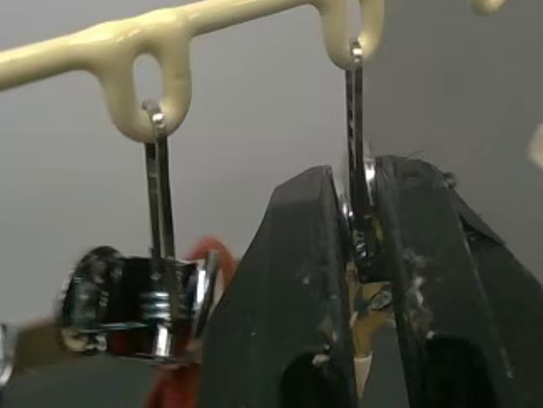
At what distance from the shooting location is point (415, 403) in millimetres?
68

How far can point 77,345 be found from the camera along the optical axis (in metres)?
0.124

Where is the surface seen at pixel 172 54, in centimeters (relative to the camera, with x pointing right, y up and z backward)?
(-1.5, 2.3, -10.1)

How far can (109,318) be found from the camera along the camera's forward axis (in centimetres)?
11.6

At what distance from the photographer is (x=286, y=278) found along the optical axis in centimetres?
7.6

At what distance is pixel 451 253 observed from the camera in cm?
7.4

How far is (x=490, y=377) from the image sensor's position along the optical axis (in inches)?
2.44

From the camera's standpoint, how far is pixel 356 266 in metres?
0.098

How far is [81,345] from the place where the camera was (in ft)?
0.405

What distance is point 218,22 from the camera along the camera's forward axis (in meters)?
0.103
